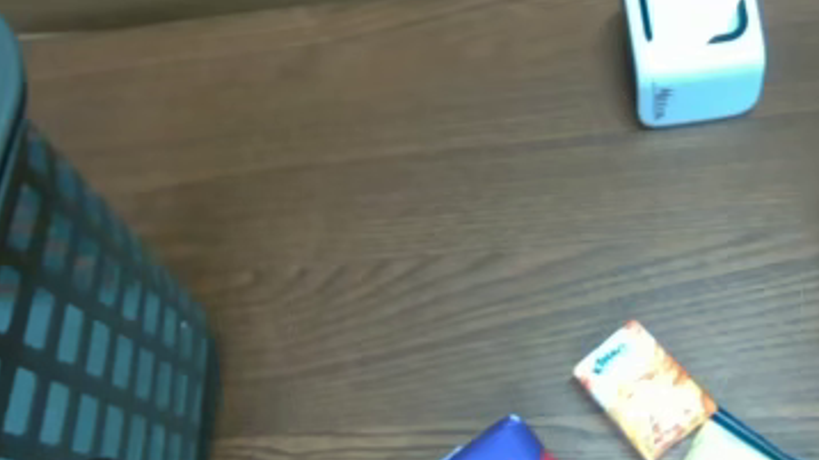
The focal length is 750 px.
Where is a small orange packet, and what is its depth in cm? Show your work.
Location: (641, 387)
Edge pixels: (604, 341), (683, 436)
Size in the image = √((683 - 604)² + (436 - 341)²) = 124 px
Real size ≈ 7.4 cm
Distance = focal length · real size / size in the image = 750 · 7.4 / 124 = 44.8 cm
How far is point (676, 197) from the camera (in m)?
0.536
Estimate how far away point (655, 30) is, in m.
0.517
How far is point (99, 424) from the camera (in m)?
0.352
